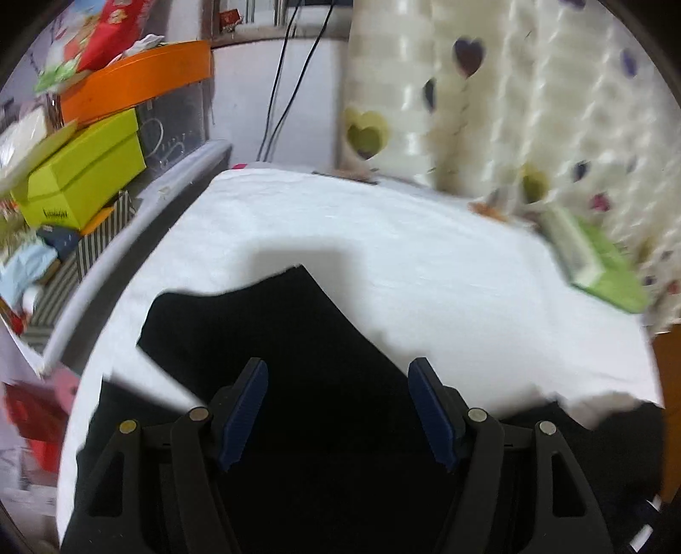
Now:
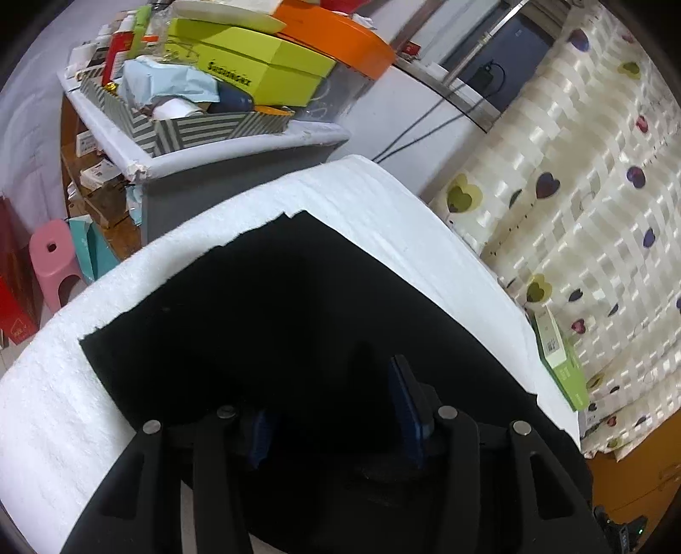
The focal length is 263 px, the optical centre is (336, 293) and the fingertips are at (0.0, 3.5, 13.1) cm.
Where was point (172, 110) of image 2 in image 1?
[28, 304]
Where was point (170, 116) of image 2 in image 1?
[30, 310]
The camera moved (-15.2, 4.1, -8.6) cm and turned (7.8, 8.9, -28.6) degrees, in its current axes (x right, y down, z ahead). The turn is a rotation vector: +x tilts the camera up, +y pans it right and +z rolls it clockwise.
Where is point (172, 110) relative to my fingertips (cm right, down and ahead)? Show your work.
In image 1: (28, 304)
Lens distortion: too large to triangulate
Depth by eye: about 16.0 cm
Right of the camera: about -14.9 cm
Down from the camera: about -16.6 cm
Offset = (right, down, depth) - fingertips = (-14.9, -16.6, 16.0) - (0.0, 3.5, 13.1) = (-14.9, -20.1, 2.9) cm
Between the fingers? no
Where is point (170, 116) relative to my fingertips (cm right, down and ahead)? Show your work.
In image 1: (30, 310)
Lens distortion: too large to triangulate
Depth by eye: about 15.7 cm
Right of the camera: about -14.6 cm
Down from the camera: about -15.6 cm
Offset = (right, down, depth) - fingertips = (-14.6, -15.6, 15.7) - (0.0, 3.5, 13.1) = (-14.6, -19.1, 2.6) cm
Between the fingers? no
